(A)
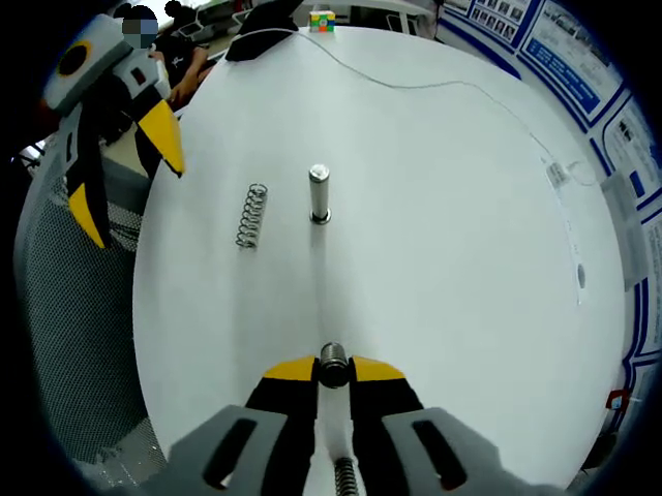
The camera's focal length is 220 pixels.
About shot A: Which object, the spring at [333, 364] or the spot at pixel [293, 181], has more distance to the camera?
the spot at pixel [293, 181]
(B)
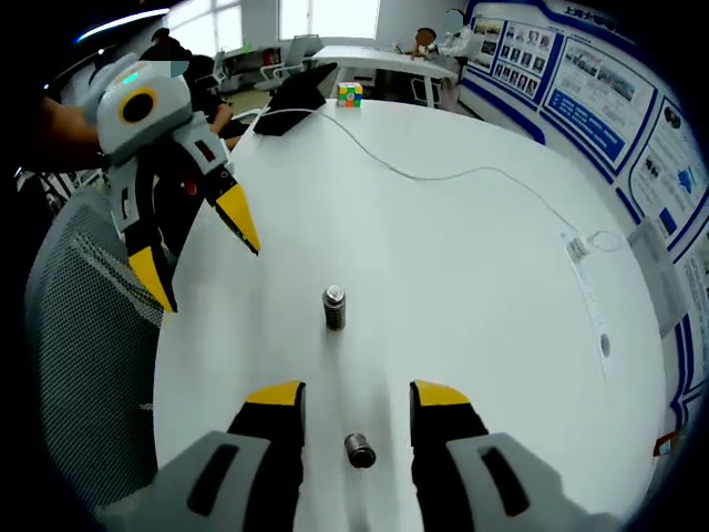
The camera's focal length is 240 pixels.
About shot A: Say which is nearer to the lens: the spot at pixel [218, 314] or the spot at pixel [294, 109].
the spot at pixel [218, 314]
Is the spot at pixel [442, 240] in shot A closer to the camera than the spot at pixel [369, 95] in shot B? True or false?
true
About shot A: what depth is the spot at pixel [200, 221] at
roughly 16.7 cm
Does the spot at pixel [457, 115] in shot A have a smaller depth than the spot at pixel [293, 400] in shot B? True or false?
false
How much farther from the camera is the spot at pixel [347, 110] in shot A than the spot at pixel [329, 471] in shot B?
7.6 cm
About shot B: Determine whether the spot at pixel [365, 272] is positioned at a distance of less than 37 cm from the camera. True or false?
true
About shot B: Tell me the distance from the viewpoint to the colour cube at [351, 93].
roughly 43.5 cm
